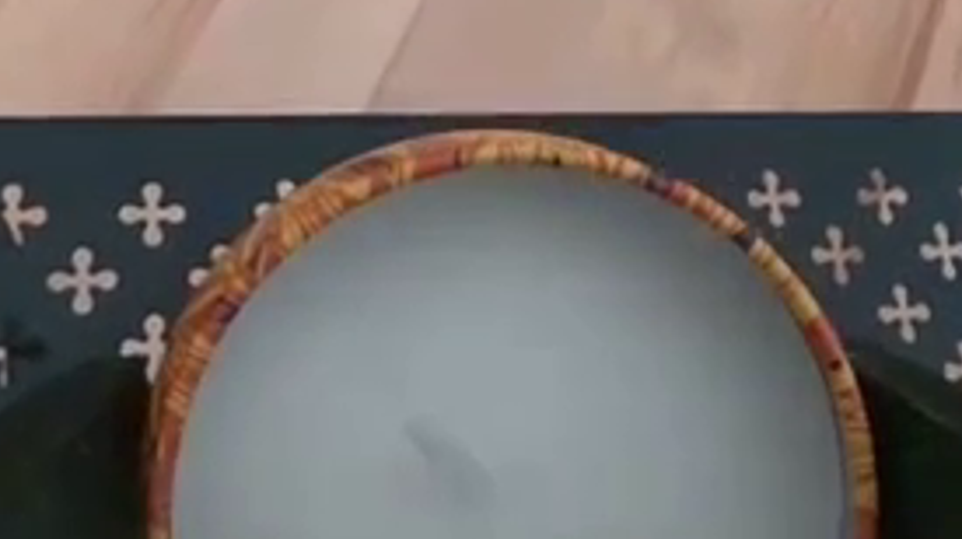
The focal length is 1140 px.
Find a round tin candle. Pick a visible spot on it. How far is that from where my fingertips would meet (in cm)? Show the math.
Where the fingertips would meet: at (484, 395), depth ≈ 10.9 cm
Round tin candle: at (498, 453), depth ≈ 9.4 cm
Ahead = object depth - fingertip depth = 9.4 - 10.9 = -1.5 cm
Right of the fingertips ≈ 0.0 cm
Down from the fingertips ≈ 0.2 cm
Total distance = sqrt(ahead^2 + right^2 + down^2) = sqrt((-1.5)^2 + 0.0^2 + 0.2^2) = 1.5 cm
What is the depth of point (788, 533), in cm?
9.5
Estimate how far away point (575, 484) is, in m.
0.094
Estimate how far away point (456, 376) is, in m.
0.094
